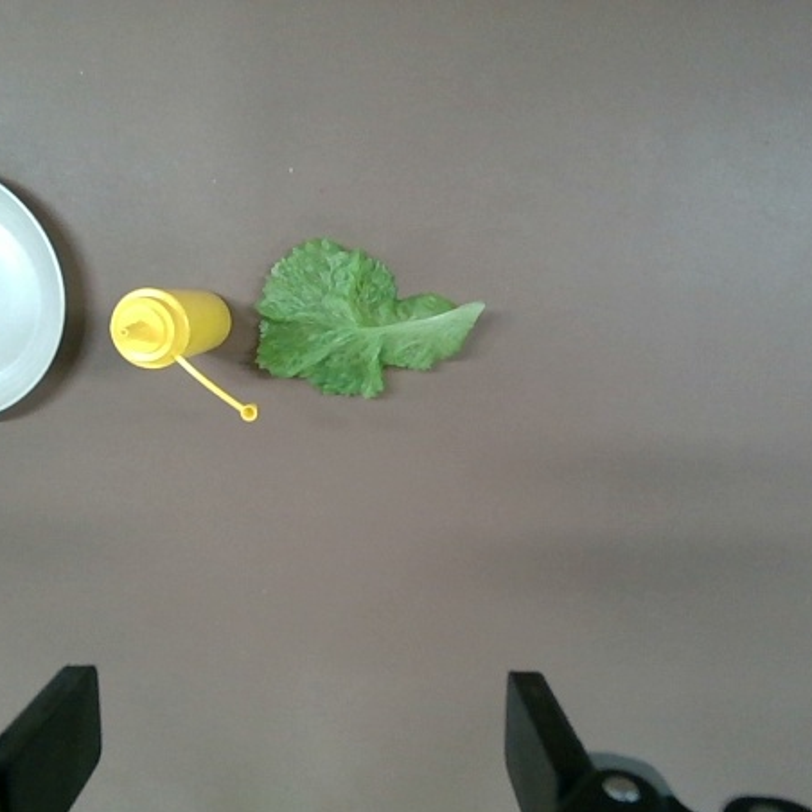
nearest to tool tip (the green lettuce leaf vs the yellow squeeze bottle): yellow squeeze bottle
